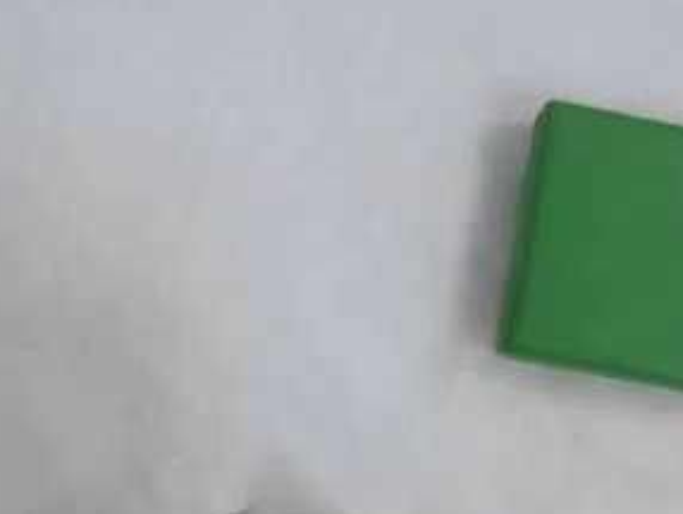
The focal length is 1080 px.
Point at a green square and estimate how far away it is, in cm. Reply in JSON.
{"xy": [653, 249], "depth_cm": 14.4}
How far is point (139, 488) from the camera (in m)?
0.150
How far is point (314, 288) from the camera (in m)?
0.153
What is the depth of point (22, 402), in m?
0.151
